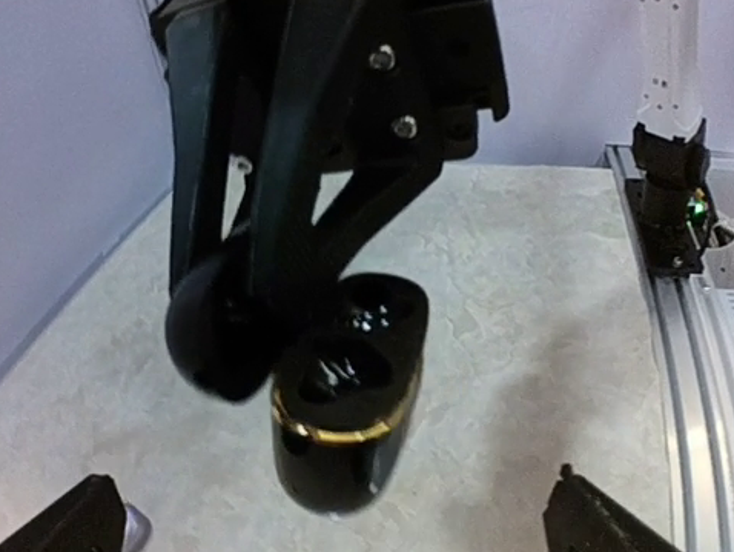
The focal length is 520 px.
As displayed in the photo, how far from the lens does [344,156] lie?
0.136 m

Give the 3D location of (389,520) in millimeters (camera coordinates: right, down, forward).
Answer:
(19, 185, 367)

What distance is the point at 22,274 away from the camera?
0.587 metres

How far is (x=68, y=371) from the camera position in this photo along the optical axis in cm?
52.9

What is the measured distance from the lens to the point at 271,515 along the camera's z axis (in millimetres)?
380

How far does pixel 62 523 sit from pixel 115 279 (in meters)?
0.659

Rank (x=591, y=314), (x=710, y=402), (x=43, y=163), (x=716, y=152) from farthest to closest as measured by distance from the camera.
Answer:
(x=716, y=152) > (x=43, y=163) > (x=591, y=314) > (x=710, y=402)

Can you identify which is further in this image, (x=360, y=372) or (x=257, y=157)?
(x=257, y=157)

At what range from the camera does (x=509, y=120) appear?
769 millimetres

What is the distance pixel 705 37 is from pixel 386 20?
0.745m

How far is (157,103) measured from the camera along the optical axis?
2.736ft

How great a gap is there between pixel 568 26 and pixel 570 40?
2.1 cm

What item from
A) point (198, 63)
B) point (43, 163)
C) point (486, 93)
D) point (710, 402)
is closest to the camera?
point (198, 63)

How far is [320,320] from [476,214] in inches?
23.20

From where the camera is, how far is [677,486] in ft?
1.118

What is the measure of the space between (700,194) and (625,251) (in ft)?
0.393

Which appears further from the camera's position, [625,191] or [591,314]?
[625,191]

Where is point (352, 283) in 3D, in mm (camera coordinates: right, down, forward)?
(-3, 2, 110)

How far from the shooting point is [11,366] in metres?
0.550

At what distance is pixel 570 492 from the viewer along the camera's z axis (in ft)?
0.292

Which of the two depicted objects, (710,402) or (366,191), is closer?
(366,191)

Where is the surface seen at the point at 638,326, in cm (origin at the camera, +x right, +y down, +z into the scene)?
(27.0, 5.3, 47.4)

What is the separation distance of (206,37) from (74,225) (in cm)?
68.4
